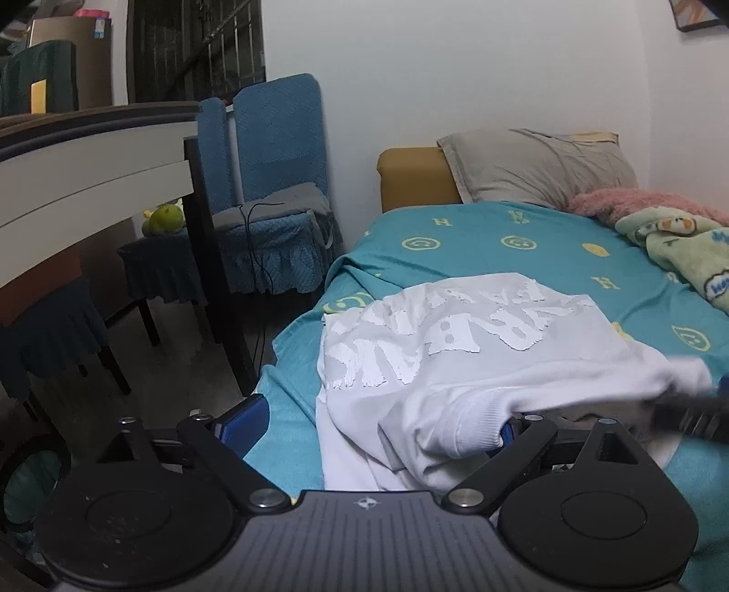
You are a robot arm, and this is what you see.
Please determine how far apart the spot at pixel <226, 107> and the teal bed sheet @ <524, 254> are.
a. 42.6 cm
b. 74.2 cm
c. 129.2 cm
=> c
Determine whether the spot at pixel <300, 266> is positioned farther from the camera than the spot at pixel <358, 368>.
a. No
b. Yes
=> b
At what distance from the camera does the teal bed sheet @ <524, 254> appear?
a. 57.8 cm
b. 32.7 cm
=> a
